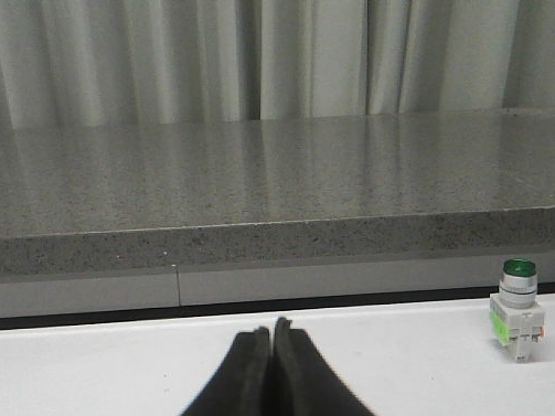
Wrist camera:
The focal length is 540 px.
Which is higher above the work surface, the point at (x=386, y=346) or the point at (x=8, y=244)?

point at (x=8, y=244)

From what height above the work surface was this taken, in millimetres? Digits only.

267

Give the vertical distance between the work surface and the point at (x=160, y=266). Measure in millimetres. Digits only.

58

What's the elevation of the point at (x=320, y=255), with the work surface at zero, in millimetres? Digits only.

60

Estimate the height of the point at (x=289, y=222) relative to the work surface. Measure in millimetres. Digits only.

95

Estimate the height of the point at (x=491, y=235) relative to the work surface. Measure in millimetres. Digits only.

71

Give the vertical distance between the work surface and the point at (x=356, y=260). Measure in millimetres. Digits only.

48

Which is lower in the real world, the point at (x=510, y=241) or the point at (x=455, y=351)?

point at (x=455, y=351)

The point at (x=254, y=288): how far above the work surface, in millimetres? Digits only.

22

